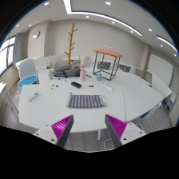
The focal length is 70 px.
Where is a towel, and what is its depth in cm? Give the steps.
Location: (85, 101)
Endpoints: (68, 101), (104, 101)
Size in pixels = 104 - 68 = 36 px
Real size ≈ 34.9 cm
Distance = focal length * real size / size in pixels = 70 * 34.9 / 36 = 67.9 cm
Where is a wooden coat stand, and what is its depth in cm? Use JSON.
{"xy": [71, 41], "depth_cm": 121.8}
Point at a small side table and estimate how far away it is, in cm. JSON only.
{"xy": [108, 52], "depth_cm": 88.5}
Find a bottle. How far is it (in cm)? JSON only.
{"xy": [82, 73], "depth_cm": 93.8}
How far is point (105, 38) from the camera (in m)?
2.437
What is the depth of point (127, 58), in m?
3.174
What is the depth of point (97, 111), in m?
0.573
